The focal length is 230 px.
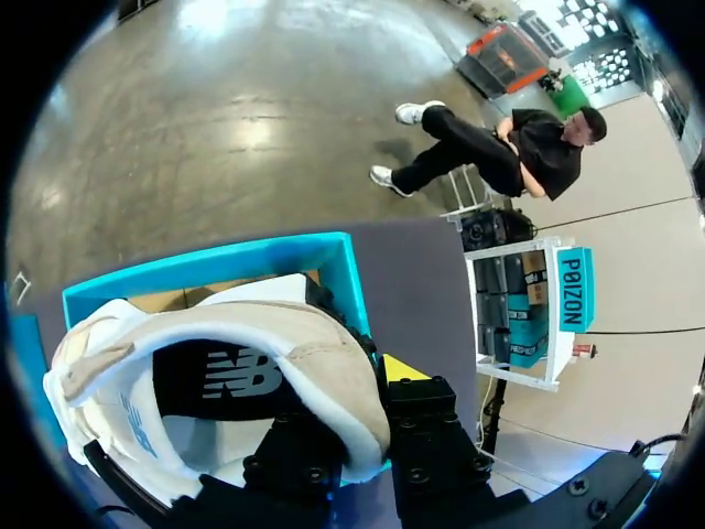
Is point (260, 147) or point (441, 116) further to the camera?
point (260, 147)

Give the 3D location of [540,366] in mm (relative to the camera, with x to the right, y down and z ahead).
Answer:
(1039, 576, 1028)

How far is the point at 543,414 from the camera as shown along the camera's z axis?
110.8cm

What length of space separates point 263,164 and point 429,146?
3.902ft

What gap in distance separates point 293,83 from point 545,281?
196.1 centimetres

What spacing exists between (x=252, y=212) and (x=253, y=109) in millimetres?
703

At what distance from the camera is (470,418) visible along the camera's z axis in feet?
1.530

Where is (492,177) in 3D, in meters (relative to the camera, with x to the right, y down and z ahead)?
(0.622, -0.464, 0.971)

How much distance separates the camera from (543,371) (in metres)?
0.972

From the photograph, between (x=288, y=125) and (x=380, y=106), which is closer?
(x=288, y=125)

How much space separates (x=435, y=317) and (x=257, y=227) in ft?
3.084

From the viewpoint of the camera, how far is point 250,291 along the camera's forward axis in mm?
118

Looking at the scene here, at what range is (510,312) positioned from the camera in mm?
1145

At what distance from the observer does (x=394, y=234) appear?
1.362 feet

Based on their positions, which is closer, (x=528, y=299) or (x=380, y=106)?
(x=528, y=299)

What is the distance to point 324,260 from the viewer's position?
27.8 centimetres

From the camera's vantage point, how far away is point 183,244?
856 mm

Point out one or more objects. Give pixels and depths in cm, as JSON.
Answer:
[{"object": "shoe", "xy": [253, 331], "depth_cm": 6.8}]
